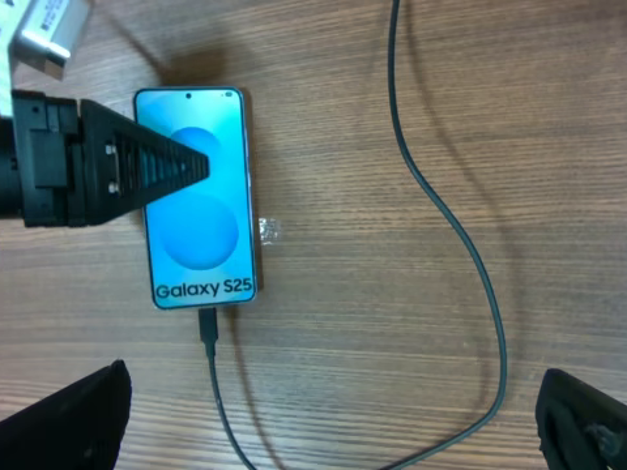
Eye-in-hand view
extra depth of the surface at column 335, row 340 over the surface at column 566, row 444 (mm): 208
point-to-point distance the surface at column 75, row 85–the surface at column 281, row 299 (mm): 230
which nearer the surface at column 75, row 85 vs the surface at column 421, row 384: surface at column 421, row 384
